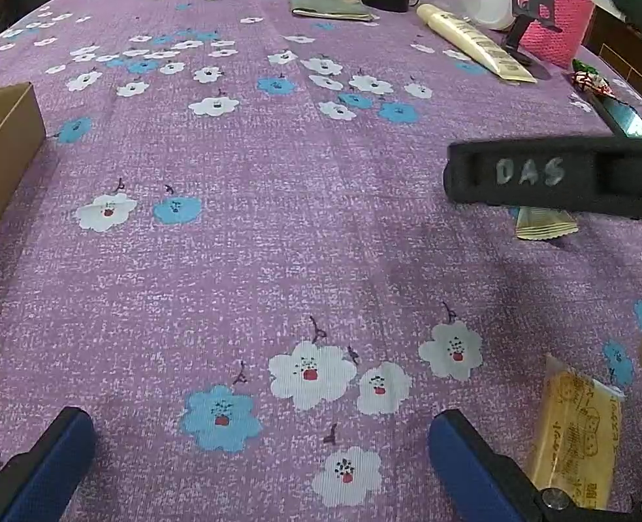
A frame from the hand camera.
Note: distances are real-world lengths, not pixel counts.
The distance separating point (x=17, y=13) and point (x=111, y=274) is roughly 1614 millimetres.
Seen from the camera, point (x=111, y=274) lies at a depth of 134 millimetres.
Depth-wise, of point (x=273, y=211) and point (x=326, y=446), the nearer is point (x=326, y=446).
